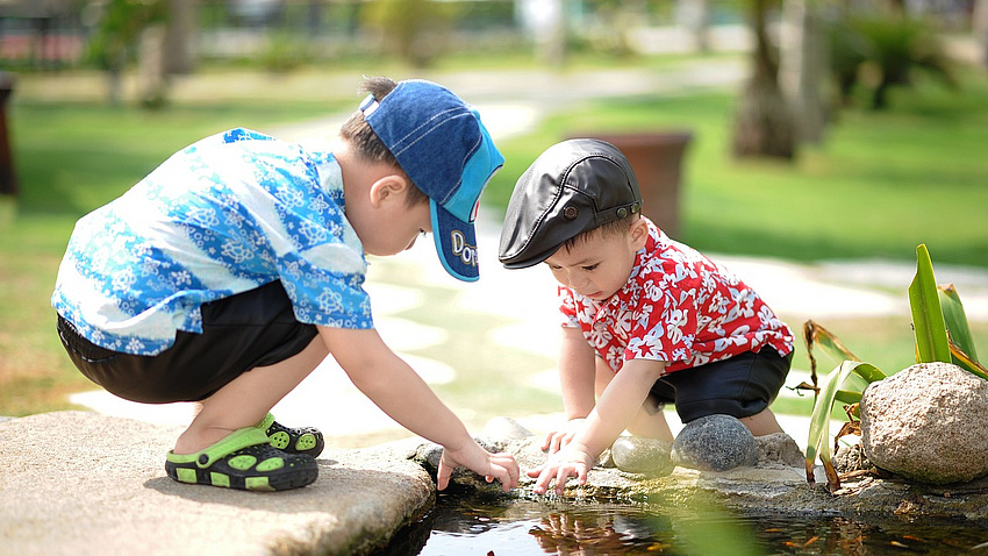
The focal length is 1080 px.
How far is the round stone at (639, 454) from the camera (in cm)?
256.1
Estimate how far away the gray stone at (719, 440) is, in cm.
250.0
